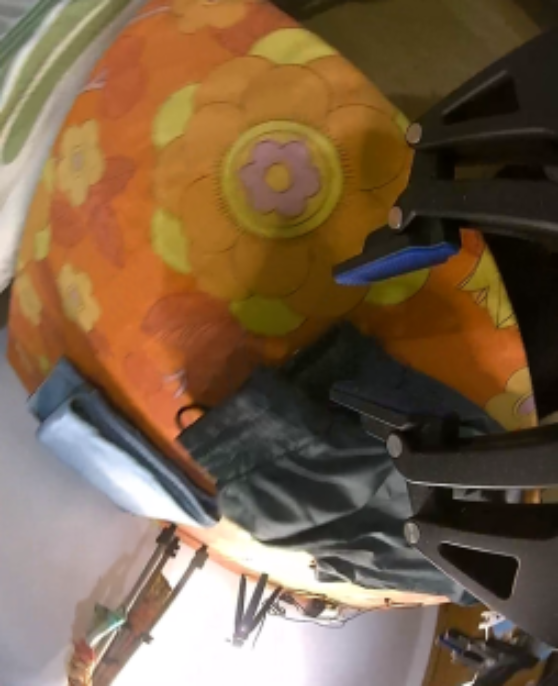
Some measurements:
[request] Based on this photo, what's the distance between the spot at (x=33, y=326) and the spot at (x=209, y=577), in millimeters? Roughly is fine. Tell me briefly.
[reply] My estimate is 639 millimetres.
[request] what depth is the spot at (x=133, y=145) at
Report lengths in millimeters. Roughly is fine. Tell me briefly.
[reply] About 142 millimetres from the camera.
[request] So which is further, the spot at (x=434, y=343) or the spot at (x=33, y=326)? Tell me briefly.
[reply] Probably the spot at (x=33, y=326).
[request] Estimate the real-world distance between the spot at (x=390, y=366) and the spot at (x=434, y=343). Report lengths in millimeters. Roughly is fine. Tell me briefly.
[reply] I'd say 30 millimetres.
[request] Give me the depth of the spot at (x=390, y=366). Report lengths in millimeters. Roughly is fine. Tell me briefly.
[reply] Depth: 162 millimetres.
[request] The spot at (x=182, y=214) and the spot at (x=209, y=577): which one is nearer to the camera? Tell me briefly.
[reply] I'd say the spot at (x=182, y=214).
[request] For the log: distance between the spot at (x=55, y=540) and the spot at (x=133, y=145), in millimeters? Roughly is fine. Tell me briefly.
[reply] Somewhere around 616 millimetres.
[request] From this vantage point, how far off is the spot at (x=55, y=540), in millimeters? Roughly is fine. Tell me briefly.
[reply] I'd say 329 millimetres.
